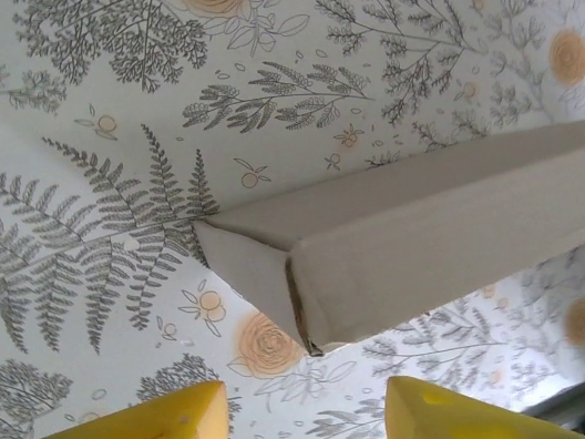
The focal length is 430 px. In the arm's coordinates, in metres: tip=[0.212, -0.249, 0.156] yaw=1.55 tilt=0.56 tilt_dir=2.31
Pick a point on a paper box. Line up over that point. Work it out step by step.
Paper box: at (346, 257)
Spot straight below the gripper: (192, 292)
Gap right in the image ≈ 0.013 m
Gap up in the image ≈ 0.030 m
Image right, in the arm's axes = (cos(yaw), sin(yaw)) = (cos(1.55), sin(1.55)) = (0.021, 1.000)
Image up, in the arm's axes = (-sin(yaw), cos(yaw)) = (-1.000, 0.021)
Move = gap right × image right + gap up × image up = 0.013 × (0.021, 1.000) + 0.030 × (-1.000, 0.021) = (-0.030, 0.014) m
Target = tip + move = (0.212, -0.249) + (-0.030, 0.014) = (0.182, -0.235) m
Length of the move = √((-0.030)² + 0.014²) = 0.033 m
Lined up to begin with (within 0.02 m)? 0.033 ≥ 0.02, so no
